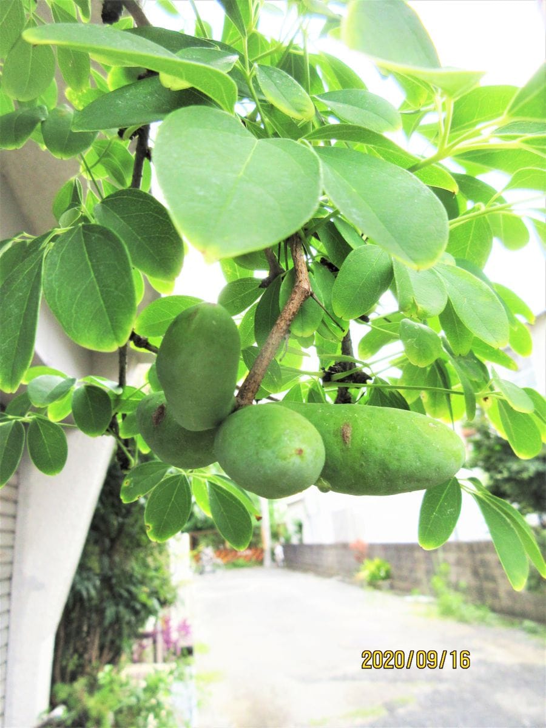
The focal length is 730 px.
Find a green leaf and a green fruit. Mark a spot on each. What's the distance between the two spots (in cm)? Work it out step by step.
Green leaf: pixel (137, 56), depth ≈ 23.6 cm
Green fruit: pixel (382, 448), depth ≈ 28.8 cm
Difference across the image ≈ 15.9 cm
Depth difference = 28.8 - 23.6 = 5.2 cm
Distance = sqrt(difference across the image^2 + depth difference^2) = sqrt(15.9^2 + 5.2^2) = 16.7 cm
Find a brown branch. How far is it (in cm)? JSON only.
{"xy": [277, 327], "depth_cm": 26.5}
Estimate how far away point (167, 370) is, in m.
0.276
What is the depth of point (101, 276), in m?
0.288
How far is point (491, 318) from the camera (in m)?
0.349
